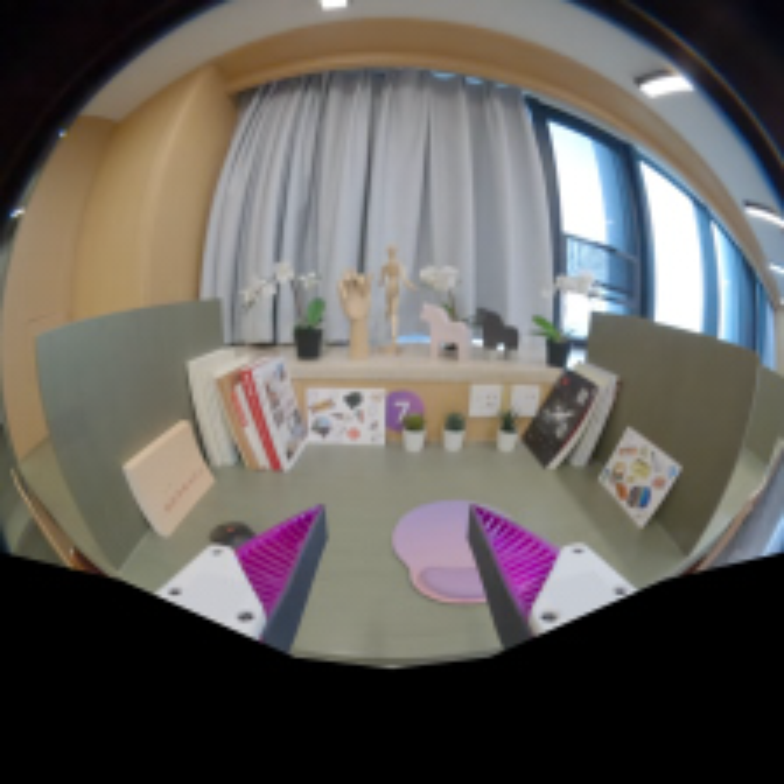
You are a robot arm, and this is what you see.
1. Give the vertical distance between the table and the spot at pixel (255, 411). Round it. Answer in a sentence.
Measured up from the table, the spot at pixel (255, 411) is at 15 cm.
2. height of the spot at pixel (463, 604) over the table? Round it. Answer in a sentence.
Relative to the table, the height of the spot at pixel (463, 604) is 0 cm.
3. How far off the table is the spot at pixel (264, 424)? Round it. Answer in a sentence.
Measured up from the table, the spot at pixel (264, 424) is at 12 cm.
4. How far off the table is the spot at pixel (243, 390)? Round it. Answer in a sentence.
Measured up from the table, the spot at pixel (243, 390) is at 20 cm.
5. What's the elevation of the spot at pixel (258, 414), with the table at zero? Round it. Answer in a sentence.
The spot at pixel (258, 414) is 14 cm above the table.
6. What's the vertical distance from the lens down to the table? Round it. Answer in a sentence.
The camera is 39 cm above the table.
